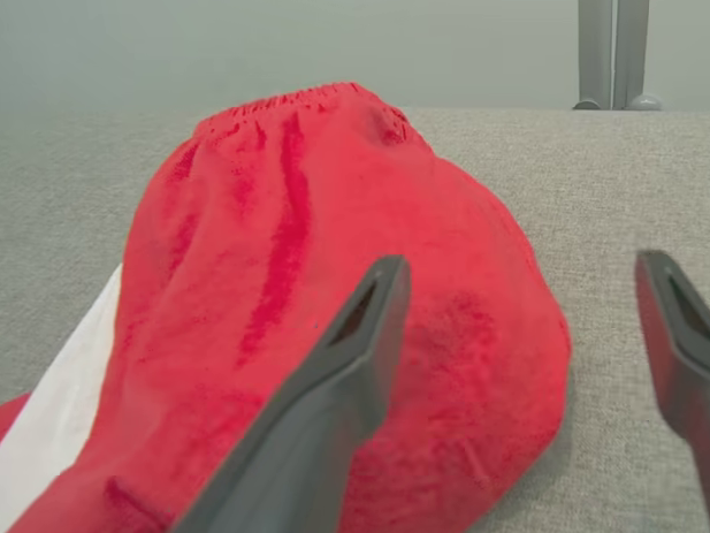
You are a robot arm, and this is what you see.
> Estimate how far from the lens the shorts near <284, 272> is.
About 6.3in.
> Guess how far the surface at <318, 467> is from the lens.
About 3.0in.
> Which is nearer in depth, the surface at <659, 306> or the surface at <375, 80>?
The surface at <659, 306>.
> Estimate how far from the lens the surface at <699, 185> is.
About 9.5in.
